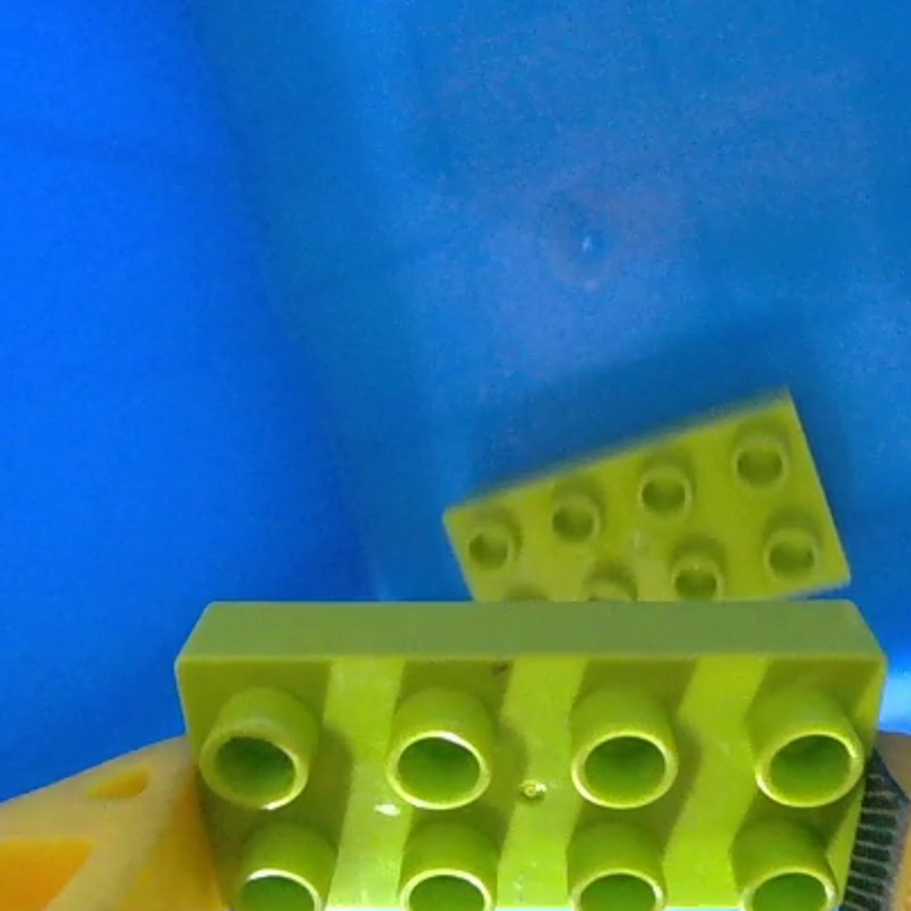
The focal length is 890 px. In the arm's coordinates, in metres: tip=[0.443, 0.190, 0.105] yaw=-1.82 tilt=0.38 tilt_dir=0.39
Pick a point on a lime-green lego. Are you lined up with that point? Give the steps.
Lime-green lego: pixel (437, 762)
Going straight down, the gripper lands at: (539, 790)
Gap right in the picture ~ -0.007 m
Gap up in the picture ~ 0.008 m
Picture right, in the arm's axes = (cos(yaw), sin(yaw)) = (cos(-1.82), sin(-1.82)) = (-0.247, -0.969)
Picture up, in the arm's axes = (-sin(yaw), cos(yaw)) = (0.969, -0.247)
Move = gap right * picture right + gap up * picture up = -0.007 * (-0.247, -0.969) + 0.008 * (0.969, -0.247) = (0.009, 0.005) m
Goal = tip + move = (0.443, 0.190) + (0.009, 0.005) = (0.452, 0.195) m
Length of the move = sqrt(0.009**2 + 0.005**2) = 0.010 m
Lined up (within 0.02 m)? 0.010 < 0.02, so yes
